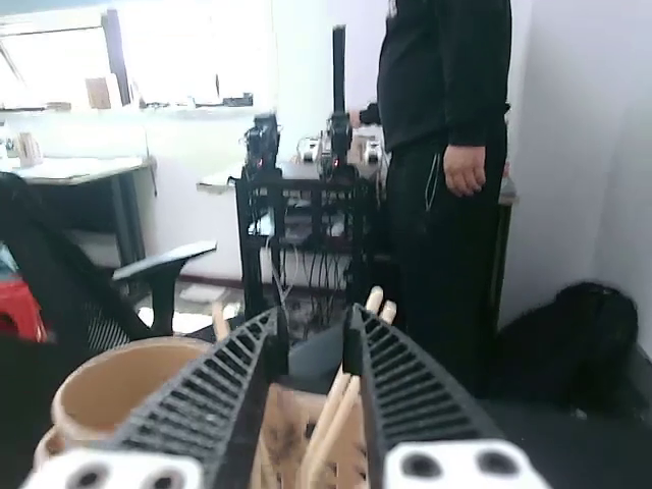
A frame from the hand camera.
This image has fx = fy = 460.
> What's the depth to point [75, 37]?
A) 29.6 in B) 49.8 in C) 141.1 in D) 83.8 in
D
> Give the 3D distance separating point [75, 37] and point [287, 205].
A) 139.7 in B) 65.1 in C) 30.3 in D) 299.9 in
B
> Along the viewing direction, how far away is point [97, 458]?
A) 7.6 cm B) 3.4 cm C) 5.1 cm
A
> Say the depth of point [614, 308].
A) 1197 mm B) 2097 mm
A
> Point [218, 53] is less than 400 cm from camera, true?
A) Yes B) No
A
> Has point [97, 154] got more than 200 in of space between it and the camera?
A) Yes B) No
B
